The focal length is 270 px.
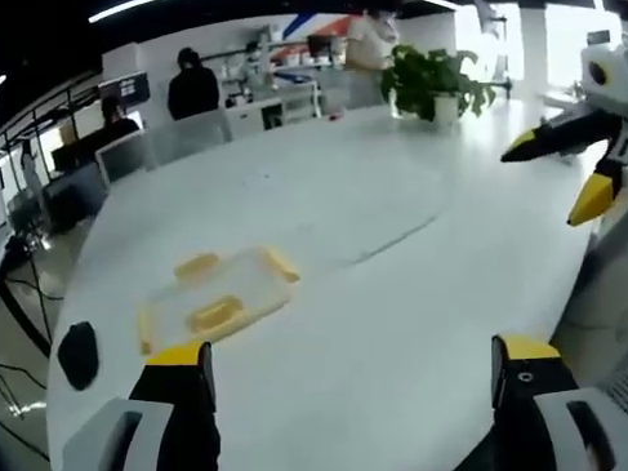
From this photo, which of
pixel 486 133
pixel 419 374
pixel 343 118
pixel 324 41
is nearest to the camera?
pixel 419 374

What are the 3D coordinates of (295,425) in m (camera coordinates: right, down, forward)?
(-0.019, 0.142, 0.170)

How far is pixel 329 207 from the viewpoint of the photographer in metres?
0.442

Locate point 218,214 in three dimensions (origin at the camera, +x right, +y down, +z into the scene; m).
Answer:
(-0.178, -0.036, 0.487)

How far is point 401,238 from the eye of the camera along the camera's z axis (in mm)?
339

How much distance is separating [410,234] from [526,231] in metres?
0.169

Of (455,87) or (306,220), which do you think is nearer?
(306,220)

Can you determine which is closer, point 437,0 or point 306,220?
point 306,220

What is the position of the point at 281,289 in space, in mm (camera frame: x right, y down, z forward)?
(-36, 59, 296)

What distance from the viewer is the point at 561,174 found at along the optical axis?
401mm

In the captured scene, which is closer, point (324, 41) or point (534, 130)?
point (534, 130)

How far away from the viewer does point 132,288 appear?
339mm

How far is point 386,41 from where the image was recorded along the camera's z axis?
1.338m

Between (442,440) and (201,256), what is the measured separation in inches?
12.12

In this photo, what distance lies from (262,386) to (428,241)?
25.2 cm

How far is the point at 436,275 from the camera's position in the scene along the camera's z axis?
272mm

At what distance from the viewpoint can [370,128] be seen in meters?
0.891

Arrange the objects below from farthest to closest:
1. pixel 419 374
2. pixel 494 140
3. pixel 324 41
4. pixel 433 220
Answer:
pixel 324 41, pixel 494 140, pixel 433 220, pixel 419 374

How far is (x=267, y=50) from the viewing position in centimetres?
416.7

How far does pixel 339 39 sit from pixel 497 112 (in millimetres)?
3685

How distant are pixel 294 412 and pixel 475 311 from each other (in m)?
0.184

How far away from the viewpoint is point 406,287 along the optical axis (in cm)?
26.8

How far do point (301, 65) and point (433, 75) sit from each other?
470.7 centimetres
